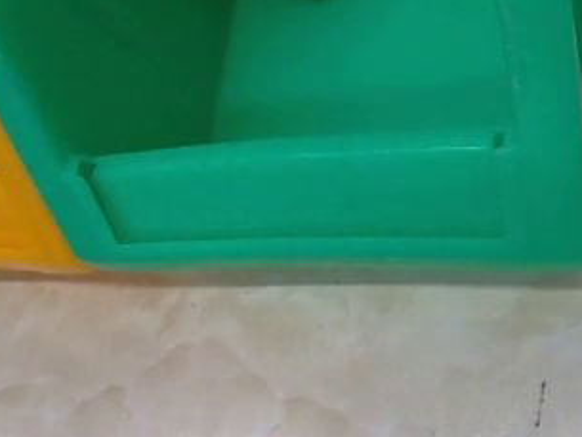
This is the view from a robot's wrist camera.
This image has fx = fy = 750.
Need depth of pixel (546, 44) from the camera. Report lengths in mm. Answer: 108
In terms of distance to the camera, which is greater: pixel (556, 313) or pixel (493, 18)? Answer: pixel (493, 18)
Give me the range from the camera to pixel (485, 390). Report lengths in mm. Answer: 157
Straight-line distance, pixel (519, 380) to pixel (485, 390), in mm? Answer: 8
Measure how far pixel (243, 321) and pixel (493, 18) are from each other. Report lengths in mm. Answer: 99
